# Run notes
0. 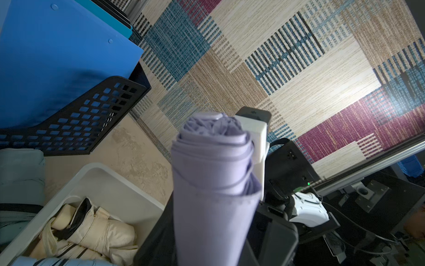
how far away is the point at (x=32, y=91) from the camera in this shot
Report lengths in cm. 25.6
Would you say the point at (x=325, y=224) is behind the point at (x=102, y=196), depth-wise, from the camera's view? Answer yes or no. Yes
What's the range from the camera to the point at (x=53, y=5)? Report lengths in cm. 21.3
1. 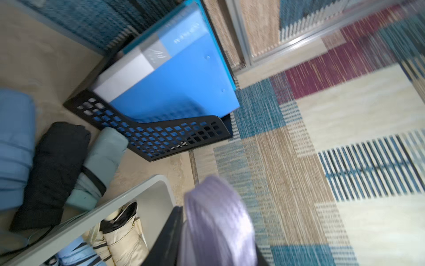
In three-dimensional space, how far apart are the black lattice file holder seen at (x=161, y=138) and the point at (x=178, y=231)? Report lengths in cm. 32.6
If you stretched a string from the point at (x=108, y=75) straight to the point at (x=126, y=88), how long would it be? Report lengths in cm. 3.7
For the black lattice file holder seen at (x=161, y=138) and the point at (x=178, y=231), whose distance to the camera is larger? black lattice file holder seen at (x=161, y=138)
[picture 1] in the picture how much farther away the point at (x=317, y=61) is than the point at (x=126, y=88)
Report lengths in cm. 26.9
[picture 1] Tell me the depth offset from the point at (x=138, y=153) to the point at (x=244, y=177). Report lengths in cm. 21.4
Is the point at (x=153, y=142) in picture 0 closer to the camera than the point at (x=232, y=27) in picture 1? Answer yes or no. No
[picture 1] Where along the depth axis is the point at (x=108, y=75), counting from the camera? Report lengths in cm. 28.8
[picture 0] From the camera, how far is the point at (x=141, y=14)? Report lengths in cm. 57.5
